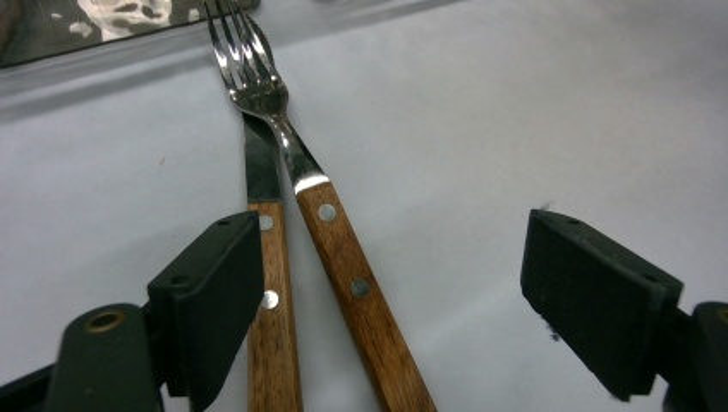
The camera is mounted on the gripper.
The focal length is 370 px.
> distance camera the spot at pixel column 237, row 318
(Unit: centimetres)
8.1 cm.
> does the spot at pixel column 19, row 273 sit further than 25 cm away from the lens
No.
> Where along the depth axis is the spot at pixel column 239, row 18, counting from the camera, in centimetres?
18.5 cm.
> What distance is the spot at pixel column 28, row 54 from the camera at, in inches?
5.8 in.
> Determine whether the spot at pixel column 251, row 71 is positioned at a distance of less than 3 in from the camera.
No.
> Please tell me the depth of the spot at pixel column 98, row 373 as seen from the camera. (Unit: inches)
2.0 in.
